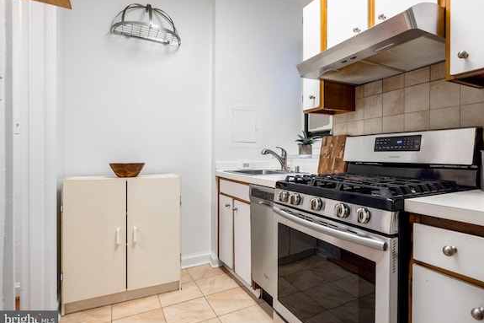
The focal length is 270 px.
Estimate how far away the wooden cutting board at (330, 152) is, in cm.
202.3
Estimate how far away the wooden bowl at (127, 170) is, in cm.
198.1
